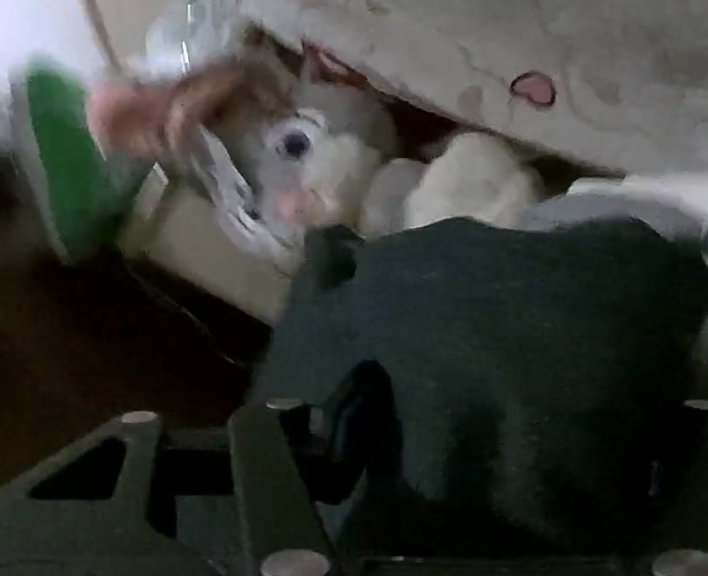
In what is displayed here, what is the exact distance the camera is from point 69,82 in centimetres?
73.0

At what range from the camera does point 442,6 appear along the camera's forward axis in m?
0.44

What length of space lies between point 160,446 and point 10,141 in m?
0.76

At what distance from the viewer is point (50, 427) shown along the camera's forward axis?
0.50 meters

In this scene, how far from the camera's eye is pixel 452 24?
1.499 feet

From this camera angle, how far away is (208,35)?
663mm

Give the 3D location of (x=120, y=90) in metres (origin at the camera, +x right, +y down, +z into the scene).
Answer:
(-0.247, -0.193, 0.633)

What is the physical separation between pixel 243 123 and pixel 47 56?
58.4 cm

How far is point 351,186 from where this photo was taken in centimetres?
59.5

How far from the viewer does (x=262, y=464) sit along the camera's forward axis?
85mm

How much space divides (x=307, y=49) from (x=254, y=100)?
7.2cm

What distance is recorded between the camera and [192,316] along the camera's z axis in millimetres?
758

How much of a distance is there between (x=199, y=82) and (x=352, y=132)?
0.502 ft

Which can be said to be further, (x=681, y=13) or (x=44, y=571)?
(x=681, y=13)

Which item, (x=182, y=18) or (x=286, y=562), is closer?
(x=286, y=562)

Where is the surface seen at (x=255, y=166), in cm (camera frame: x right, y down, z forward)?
(-9.3, -10.9, 60.3)

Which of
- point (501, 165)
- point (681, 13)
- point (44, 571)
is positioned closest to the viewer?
point (44, 571)

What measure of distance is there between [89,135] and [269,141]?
0.25 m

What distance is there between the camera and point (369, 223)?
1.885ft

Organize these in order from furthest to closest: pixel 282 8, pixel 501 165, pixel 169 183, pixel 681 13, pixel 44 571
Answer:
pixel 169 183, pixel 282 8, pixel 501 165, pixel 681 13, pixel 44 571

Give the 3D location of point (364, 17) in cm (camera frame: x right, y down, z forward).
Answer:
(0.3, -23.5, 55.1)

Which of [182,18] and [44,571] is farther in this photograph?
[182,18]

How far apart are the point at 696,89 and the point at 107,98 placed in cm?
55.0
